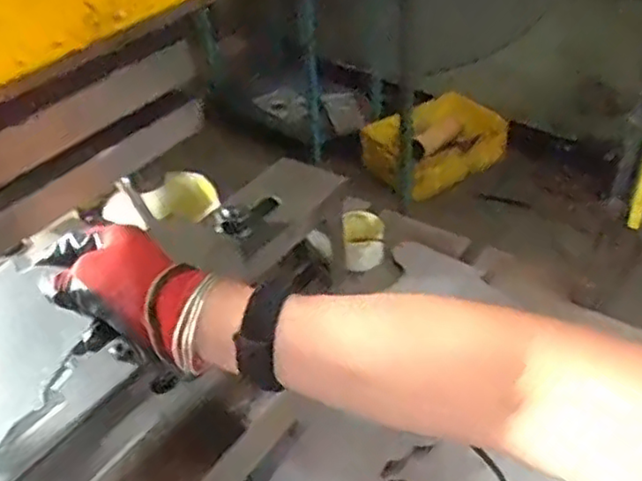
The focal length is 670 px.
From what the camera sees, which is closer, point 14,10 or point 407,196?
point 14,10

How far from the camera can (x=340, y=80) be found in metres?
2.584

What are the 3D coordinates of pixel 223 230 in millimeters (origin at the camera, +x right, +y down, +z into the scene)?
(-98, -10, 685)

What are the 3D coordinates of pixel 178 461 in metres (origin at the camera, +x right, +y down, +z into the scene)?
(-0.100, 0.156, 0.479)

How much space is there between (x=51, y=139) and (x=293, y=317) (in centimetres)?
15.5

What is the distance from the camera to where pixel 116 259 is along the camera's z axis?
1.335ft

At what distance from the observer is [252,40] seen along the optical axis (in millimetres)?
2362

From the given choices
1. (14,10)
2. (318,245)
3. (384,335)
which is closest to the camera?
(14,10)

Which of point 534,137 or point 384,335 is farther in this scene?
point 534,137

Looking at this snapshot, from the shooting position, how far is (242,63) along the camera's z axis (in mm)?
2400

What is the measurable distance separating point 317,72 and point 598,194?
3.650 feet

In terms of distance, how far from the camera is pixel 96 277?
1.341ft

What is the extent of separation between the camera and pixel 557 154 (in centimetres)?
236.7

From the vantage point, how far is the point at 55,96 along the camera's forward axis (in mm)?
306

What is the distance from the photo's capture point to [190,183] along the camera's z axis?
856 mm

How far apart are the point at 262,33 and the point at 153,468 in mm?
2089

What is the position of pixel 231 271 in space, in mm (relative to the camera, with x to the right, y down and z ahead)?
(-89, 31, 673)

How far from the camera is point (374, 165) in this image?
2469 mm

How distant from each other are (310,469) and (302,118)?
6.876 ft

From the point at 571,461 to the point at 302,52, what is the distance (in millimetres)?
2281

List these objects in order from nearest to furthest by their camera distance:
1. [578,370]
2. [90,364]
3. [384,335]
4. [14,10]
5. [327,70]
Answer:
[14,10]
[578,370]
[384,335]
[90,364]
[327,70]

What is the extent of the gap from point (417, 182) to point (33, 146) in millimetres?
1955
